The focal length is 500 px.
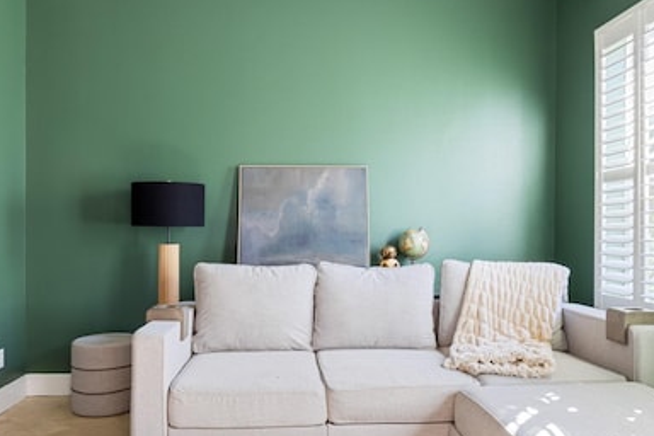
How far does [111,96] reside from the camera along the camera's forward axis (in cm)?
329

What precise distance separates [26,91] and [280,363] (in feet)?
8.10

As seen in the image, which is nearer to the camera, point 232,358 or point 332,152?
point 232,358

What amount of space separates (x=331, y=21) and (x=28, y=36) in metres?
2.00

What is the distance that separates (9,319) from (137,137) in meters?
1.40

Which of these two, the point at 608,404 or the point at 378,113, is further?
the point at 378,113

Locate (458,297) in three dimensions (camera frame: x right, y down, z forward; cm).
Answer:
(75, 46, 288)

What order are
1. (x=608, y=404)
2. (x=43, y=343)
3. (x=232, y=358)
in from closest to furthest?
1. (x=608, y=404)
2. (x=232, y=358)
3. (x=43, y=343)

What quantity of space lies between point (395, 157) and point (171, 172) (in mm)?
1507

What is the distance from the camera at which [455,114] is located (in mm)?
3476

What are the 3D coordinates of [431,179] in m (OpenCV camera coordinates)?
(0.70, -0.26, 3.45)

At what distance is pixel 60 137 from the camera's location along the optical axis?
3.26m

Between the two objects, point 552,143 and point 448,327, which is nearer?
point 448,327

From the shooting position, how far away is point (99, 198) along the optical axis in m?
3.26

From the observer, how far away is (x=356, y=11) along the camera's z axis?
343 cm

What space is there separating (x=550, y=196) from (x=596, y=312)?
43.2 inches

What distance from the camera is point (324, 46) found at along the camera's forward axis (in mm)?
3408

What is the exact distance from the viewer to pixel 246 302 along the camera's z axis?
2732 mm

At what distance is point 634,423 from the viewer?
5.64 ft

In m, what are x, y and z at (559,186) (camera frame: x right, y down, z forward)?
(1.58, -0.21, 3.52)

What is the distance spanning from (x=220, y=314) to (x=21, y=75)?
2.08 m

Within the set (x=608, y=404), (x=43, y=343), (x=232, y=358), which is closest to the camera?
(x=608, y=404)

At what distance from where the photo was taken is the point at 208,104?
132 inches
